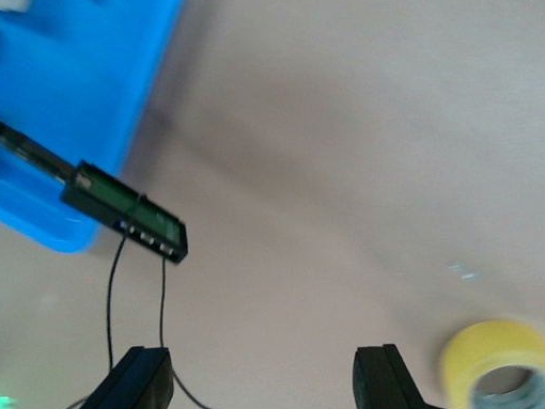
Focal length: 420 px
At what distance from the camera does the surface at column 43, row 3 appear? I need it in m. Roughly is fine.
0.38 meters

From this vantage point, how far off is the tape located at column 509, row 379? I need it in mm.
417 millimeters

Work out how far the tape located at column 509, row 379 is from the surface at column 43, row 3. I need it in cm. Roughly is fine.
58 centimeters

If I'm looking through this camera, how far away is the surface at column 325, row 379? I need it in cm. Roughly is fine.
46 centimeters

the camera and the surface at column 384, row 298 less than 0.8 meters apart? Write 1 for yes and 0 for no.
1

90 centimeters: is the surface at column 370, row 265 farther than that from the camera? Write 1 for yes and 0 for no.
0

